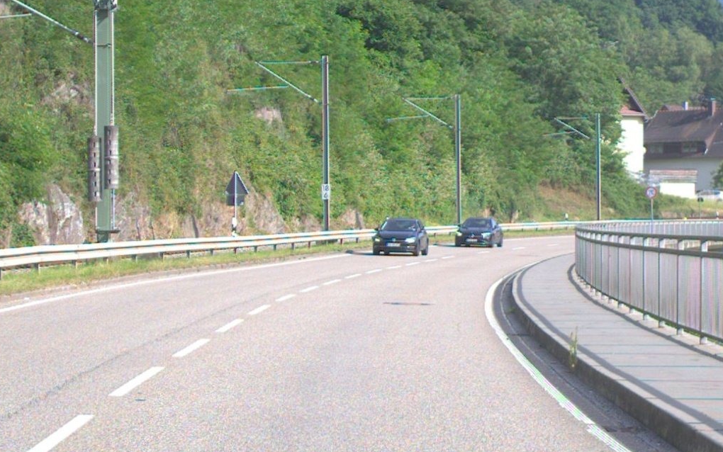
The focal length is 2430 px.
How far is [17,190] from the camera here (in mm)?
77793

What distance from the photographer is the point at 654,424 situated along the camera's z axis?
18748 millimetres

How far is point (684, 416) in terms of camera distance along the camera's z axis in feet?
57.0

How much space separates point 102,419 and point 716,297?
10906 mm

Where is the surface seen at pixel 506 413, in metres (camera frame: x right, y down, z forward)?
(1.16, 1.49, 19.44)

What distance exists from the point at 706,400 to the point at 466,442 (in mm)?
2499

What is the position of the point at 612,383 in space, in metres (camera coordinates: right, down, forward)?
(2.37, 1.48, 22.91)

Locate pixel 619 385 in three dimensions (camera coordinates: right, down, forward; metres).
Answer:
(2.37, 1.47, 22.37)

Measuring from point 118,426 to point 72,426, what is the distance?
1.09 feet

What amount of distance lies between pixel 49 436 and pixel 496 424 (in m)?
3.57

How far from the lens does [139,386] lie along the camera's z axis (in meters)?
21.5

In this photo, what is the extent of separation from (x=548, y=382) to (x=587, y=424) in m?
4.56

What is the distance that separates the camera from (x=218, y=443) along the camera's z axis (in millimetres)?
16576

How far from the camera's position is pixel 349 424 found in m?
18.1

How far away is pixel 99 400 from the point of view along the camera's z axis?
1971 centimetres

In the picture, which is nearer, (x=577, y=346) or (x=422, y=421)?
(x=422, y=421)

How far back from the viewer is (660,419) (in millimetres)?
19160

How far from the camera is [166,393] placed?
20756 mm

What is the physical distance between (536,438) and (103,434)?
3.10m

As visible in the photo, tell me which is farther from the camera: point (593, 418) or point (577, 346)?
point (577, 346)
